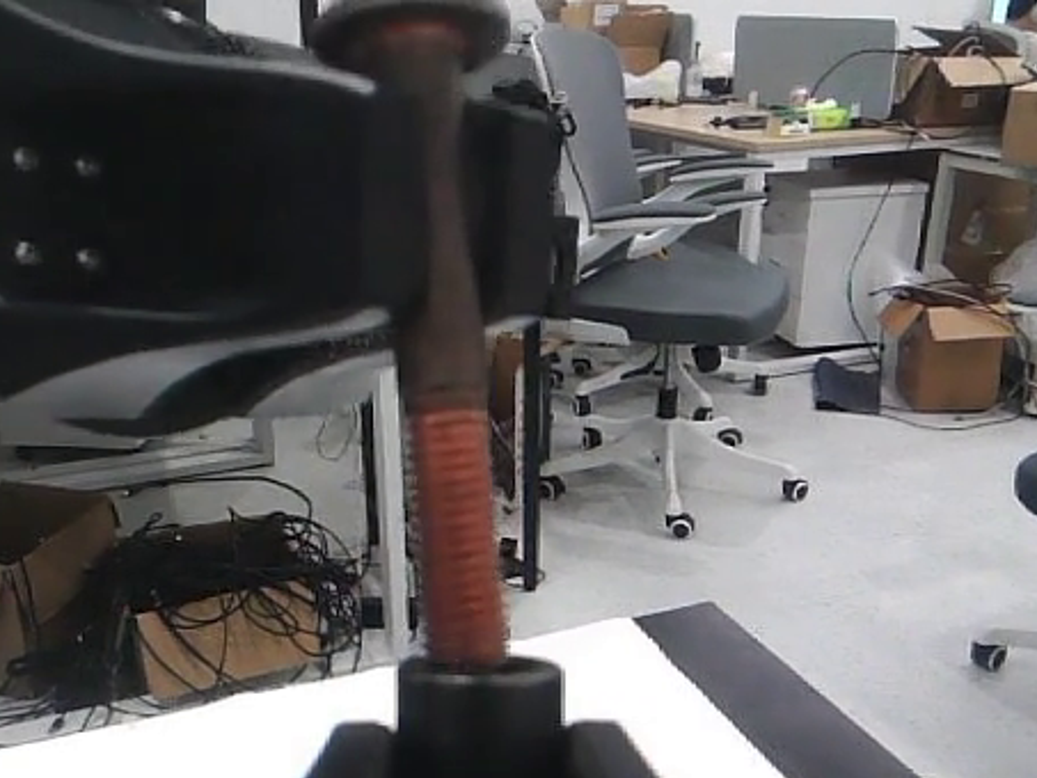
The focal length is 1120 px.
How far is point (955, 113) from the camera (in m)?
3.390
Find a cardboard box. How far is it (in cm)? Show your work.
Pixel: (948, 344)
Edges: (947, 307), (947, 410)
Size in the image = 410 - 307 = 103 px
Actual size: about 30.1 cm
Distance = focal length * actual size / size in the image = 1120 * 30.1 / 103 = 327.3 cm
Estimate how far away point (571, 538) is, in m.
2.573
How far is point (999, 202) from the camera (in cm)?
342.2
